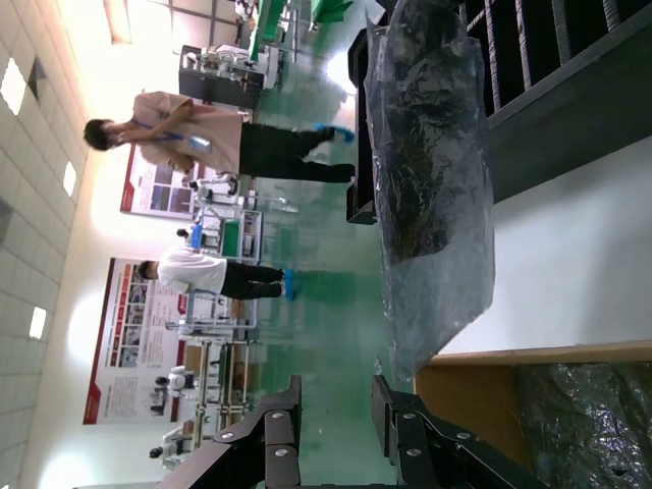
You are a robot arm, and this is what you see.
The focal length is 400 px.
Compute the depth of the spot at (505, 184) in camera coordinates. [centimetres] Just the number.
49.2
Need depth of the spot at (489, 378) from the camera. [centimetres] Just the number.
44.9
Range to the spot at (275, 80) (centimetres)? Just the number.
613.7
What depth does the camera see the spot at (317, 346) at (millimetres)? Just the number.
3367
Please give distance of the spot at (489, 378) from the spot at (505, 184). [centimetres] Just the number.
23.2
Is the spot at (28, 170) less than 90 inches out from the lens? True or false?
False.
